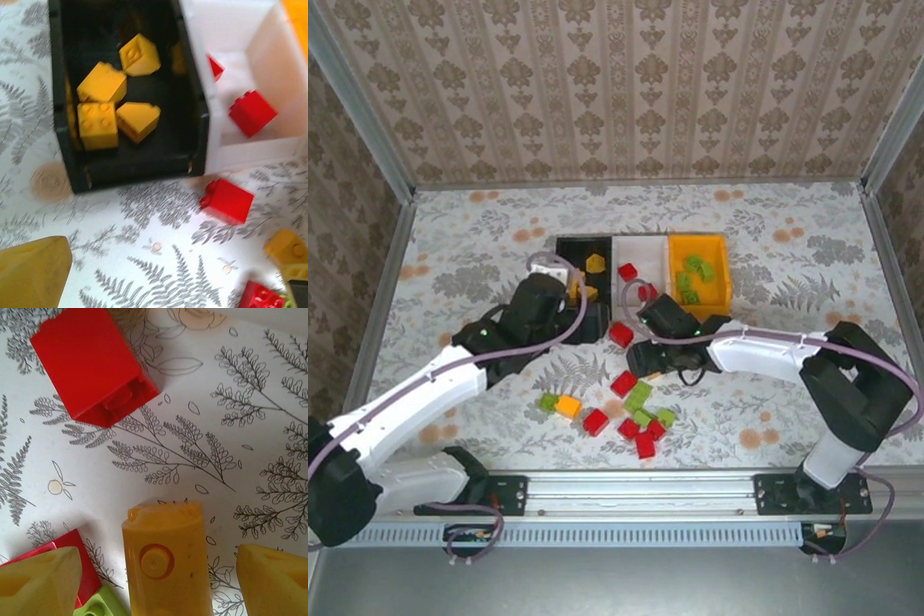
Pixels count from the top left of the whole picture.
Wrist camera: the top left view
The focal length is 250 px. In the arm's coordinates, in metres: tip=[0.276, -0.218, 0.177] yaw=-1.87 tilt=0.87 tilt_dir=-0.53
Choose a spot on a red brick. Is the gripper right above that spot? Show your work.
Red brick: at (226, 201)
Going straight down, the gripper lands at: (151, 252)
Gap right in the picture: about 0.066 m
Gap up in the picture: about 0.045 m
Picture right, in the arm's axes = (cos(yaw), sin(yaw)) = (cos(-1.87), sin(-1.87)) = (-0.295, -0.956)
Picture up, in the arm's axes = (-sin(yaw), cos(yaw)) = (0.956, -0.295)
Move = gap right * picture right + gap up * picture up = 0.066 * (-0.295, -0.956) + 0.045 * (0.956, -0.295) = (0.024, -0.076) m
Target = tip + move = (0.276, -0.218) + (0.024, -0.076) = (0.300, -0.294) m
Distance to move = sqrt(0.024^2 + (-0.076)^2) = 0.080 m
Lined up (within 0.02 m)? 0.080 >= 0.02, so no
